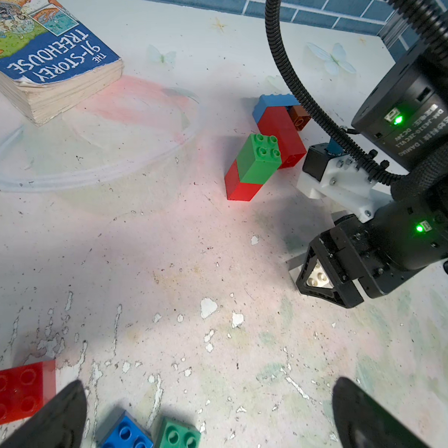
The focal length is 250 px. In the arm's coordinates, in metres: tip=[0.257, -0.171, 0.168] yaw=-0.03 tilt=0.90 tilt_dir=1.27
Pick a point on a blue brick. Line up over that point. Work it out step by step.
Blue brick: at (125, 432)
Going straight down, the gripper lands at: (154, 363)
Error right in the picture ≈ -0.021 m
Error up in the picture ≈ -0.046 m
Picture right, in the arm's axes = (cos(yaw), sin(yaw)) = (cos(-0.03), sin(-0.03)) = (1.000, -0.030)
Picture up, in the arm's axes = (-sin(yaw), cos(yaw)) = (0.030, 1.000)
Move = error right · picture right + error up · picture up = -0.021 · (1.000, -0.030) + (-0.046) · (0.030, 1.000) = (-0.022, -0.045) m
Target = tip + move = (0.257, -0.171) + (-0.022, -0.045) = (0.235, -0.216) m
Distance to move = √((-0.022)² + (-0.045)²) = 0.050 m
Lined up already (within 0.02 m)? 0.050 ≥ 0.02, so no
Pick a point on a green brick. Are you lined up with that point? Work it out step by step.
Green brick: at (176, 434)
Going straight down, the gripper lands at: (154, 363)
Error right in the picture ≈ 0.020 m
Error up in the picture ≈ -0.048 m
Picture right, in the arm's axes = (cos(yaw), sin(yaw)) = (cos(-0.03), sin(-0.03)) = (1.000, -0.030)
Picture up, in the arm's axes = (-sin(yaw), cos(yaw)) = (0.030, 1.000)
Move = error right · picture right + error up · picture up = 0.020 · (1.000, -0.030) + (-0.048) · (0.030, 1.000) = (0.019, -0.049) m
Target = tip + move = (0.257, -0.171) + (0.019, -0.049) = (0.276, -0.220) m
Distance to move = √(0.019² + (-0.049)²) = 0.053 m
Lined up (within 0.02 m)? 0.053 ≥ 0.02, so no
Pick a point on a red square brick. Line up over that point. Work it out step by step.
Red square brick: at (18, 391)
Going straight down, the gripper lands at: (154, 363)
Error right in the picture ≈ -0.096 m
Error up in the picture ≈ -0.014 m
Picture right, in the arm's axes = (cos(yaw), sin(yaw)) = (cos(-0.03), sin(-0.03)) = (1.000, -0.030)
Picture up, in the arm's axes = (-sin(yaw), cos(yaw)) = (0.030, 1.000)
Move = error right · picture right + error up · picture up = -0.096 · (1.000, -0.030) + (-0.014) · (0.030, 1.000) = (-0.096, -0.011) m
Target = tip + move = (0.257, -0.171) + (-0.096, -0.011) = (0.161, -0.182) m
Distance to move = √((-0.096)² + (-0.011)²) = 0.097 m
Lined up already (within 0.02 m)? 0.097 ≥ 0.02, so no
